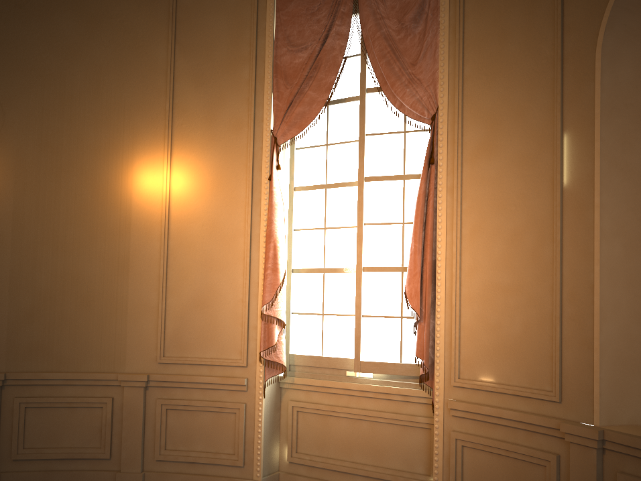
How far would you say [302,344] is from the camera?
4400 millimetres

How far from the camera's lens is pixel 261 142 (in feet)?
14.5

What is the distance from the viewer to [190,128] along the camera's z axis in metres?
4.60

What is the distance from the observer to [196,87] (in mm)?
4623

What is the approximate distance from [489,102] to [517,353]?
1.44m

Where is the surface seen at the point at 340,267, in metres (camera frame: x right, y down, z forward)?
(0.15, 0.19, 4.29)

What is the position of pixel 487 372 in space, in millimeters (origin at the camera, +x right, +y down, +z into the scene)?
(941, 745, 3279)

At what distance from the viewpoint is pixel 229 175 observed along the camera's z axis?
14.7ft

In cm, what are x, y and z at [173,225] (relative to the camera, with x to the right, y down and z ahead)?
(-110, -11, 454)

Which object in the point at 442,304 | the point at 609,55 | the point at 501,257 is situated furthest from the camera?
the point at 442,304

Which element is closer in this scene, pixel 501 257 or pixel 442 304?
pixel 501 257

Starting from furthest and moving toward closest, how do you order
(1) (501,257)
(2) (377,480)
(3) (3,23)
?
(3) (3,23), (2) (377,480), (1) (501,257)

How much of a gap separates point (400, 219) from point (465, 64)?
1.05 meters

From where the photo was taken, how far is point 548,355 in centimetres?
298

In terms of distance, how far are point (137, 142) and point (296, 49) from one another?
4.58ft

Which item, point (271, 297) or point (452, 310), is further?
point (271, 297)

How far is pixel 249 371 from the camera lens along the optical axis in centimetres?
428

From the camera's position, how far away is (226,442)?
168 inches

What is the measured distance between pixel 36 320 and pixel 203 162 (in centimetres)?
169

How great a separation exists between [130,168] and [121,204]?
10.9 inches

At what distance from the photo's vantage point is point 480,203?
11.2 feet

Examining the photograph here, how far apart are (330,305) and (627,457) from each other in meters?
2.24
